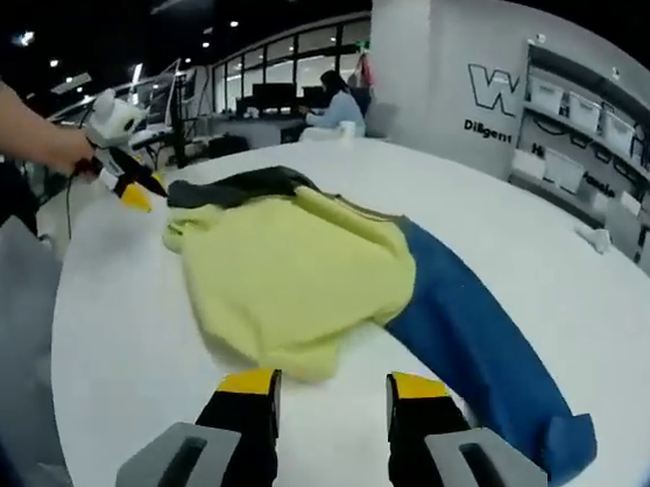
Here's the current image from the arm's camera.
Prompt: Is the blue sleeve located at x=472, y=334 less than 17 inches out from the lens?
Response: yes

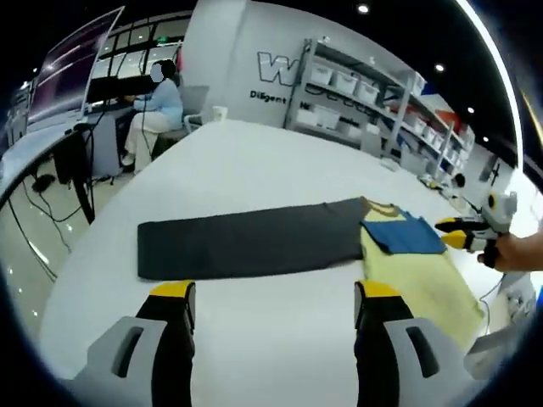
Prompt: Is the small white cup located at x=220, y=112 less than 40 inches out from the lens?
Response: yes

